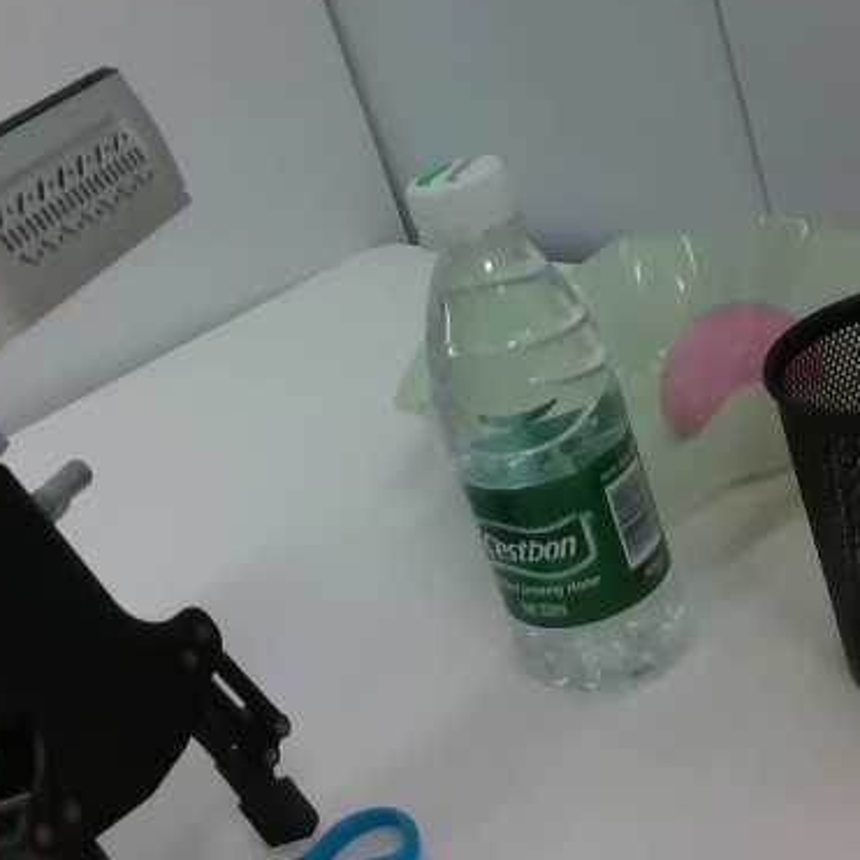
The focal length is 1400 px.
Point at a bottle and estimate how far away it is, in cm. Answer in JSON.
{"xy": [545, 467], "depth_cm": 43.7}
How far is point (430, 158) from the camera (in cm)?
98.8
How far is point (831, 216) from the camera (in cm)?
69.3
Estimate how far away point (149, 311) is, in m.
0.96
